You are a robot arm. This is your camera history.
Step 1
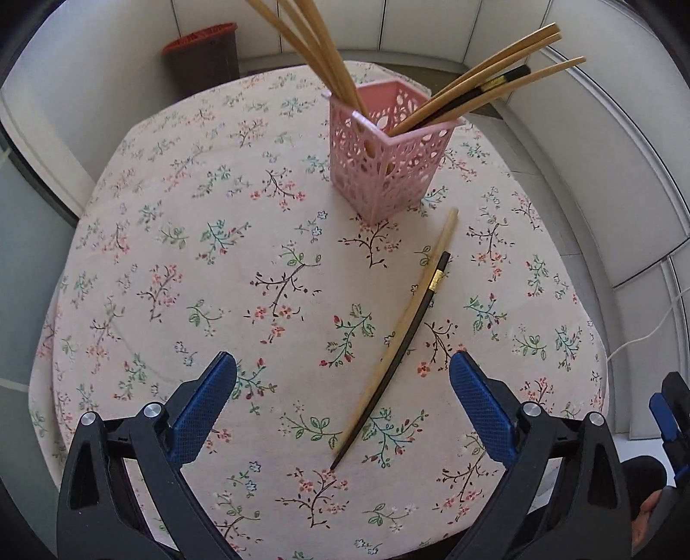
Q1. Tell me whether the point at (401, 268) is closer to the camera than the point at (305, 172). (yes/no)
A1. Yes.

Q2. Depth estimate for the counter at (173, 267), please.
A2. 8 inches.

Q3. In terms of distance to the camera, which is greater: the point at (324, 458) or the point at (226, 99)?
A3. The point at (226, 99).

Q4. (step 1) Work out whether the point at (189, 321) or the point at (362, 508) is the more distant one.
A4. The point at (189, 321).

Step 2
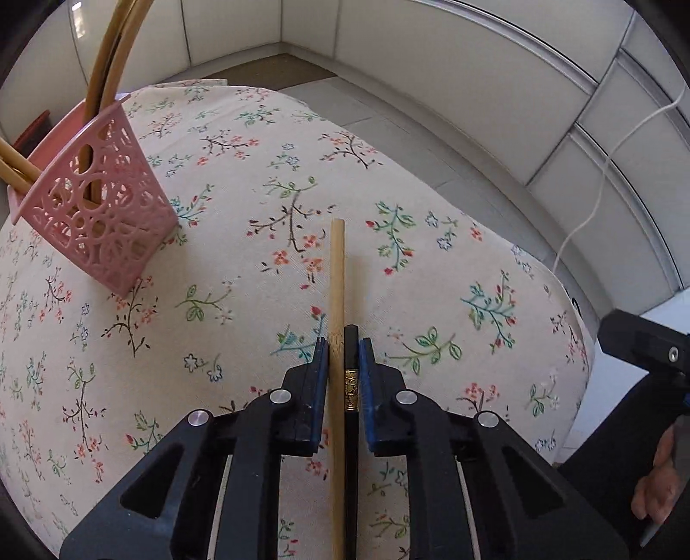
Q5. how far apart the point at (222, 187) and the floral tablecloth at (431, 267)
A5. 6 inches.

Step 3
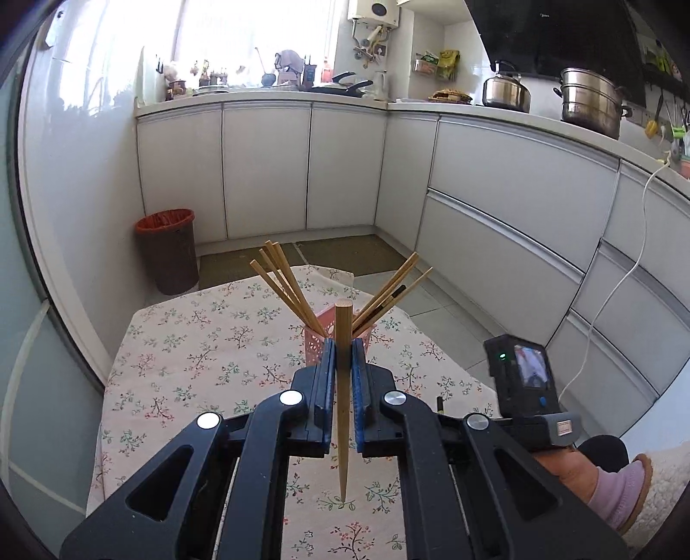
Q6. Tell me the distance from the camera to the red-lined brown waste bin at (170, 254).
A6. 33 inches.

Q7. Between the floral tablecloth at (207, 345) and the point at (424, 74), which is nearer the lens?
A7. The floral tablecloth at (207, 345).

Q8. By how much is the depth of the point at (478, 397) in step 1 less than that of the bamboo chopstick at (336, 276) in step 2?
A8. 2 inches.

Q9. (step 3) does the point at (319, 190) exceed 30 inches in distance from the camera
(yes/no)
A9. Yes.

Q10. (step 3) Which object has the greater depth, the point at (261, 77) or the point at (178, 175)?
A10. The point at (261, 77).

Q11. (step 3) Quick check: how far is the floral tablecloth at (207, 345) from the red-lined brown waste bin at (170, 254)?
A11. 24 inches.

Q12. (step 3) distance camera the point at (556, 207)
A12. 21 inches.

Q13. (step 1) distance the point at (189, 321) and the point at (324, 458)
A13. 6 inches.

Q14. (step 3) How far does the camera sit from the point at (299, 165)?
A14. 44 inches.

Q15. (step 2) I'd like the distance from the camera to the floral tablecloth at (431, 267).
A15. 6 inches.

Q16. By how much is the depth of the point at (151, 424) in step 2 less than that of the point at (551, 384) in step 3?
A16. 3 inches.

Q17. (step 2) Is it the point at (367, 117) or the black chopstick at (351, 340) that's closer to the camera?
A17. The black chopstick at (351, 340).

